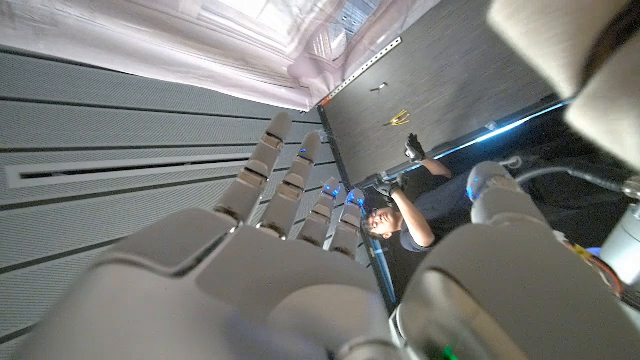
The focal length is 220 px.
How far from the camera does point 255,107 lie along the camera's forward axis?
168.2 cm

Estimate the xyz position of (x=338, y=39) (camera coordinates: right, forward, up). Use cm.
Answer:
(4.3, 66.6, 41.1)

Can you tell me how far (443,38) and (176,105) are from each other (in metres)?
1.824

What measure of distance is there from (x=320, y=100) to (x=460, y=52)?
49.48 inches

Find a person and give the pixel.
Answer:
[401, 216]

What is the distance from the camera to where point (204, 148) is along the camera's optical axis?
1.298 m

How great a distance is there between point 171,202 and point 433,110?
1810 mm

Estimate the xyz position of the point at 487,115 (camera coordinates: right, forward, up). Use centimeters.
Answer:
(111.5, 151.6, 45.5)

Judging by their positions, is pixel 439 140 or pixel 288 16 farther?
pixel 439 140

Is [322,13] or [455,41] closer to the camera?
[322,13]

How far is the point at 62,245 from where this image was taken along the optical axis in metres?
0.809

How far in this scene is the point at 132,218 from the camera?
3.211 ft

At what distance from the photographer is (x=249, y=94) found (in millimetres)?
756

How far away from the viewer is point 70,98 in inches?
36.45

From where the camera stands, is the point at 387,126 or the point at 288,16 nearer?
the point at 288,16

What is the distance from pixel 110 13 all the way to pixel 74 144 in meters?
0.810

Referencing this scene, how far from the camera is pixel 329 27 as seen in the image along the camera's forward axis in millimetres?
613

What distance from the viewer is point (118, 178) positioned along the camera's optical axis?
978mm
